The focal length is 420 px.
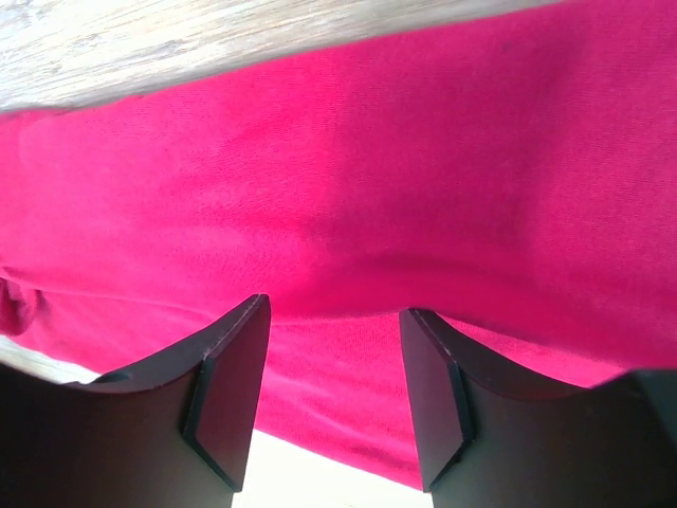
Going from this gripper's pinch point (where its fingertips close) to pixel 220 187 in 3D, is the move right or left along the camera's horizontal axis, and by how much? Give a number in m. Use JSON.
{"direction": "left", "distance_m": 0.049}

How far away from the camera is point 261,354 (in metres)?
0.135

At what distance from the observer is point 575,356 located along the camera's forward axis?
147mm

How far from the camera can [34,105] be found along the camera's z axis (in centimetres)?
22.3

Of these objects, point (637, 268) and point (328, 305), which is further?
point (328, 305)

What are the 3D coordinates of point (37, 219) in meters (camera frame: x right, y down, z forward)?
(-0.188, -0.021, 0.255)

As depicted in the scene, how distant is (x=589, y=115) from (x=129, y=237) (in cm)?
21.4

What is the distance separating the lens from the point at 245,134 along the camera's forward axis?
163mm

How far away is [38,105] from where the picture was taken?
0.221 meters

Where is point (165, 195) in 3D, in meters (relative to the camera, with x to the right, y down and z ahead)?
(-0.083, -0.028, 0.196)

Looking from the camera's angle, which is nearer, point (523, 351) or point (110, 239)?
point (523, 351)

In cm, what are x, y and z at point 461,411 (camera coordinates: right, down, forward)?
(2.2, 2.8, 7.4)

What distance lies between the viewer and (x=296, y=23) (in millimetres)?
137

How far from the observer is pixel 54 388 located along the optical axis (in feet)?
0.139

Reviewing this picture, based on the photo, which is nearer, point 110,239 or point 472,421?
point 472,421

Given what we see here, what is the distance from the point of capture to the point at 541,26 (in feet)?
0.351

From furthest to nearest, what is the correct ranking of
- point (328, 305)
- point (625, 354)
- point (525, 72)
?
point (328, 305), point (625, 354), point (525, 72)

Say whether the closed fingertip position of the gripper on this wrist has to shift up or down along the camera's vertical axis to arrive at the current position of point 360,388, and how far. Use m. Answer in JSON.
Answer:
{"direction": "down", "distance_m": 0.046}

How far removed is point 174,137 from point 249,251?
60 millimetres

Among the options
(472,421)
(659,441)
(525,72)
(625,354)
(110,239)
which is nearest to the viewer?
(659,441)

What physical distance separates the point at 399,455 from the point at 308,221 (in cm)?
12.5

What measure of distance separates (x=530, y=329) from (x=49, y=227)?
27.2 centimetres

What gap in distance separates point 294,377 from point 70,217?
160 millimetres

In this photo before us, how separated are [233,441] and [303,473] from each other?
0.197 meters

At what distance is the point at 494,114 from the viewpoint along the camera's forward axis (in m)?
0.123

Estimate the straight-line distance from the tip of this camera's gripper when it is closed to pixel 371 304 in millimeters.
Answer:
30

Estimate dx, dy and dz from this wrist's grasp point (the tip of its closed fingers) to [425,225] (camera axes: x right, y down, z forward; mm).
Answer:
(34, -28, 1)
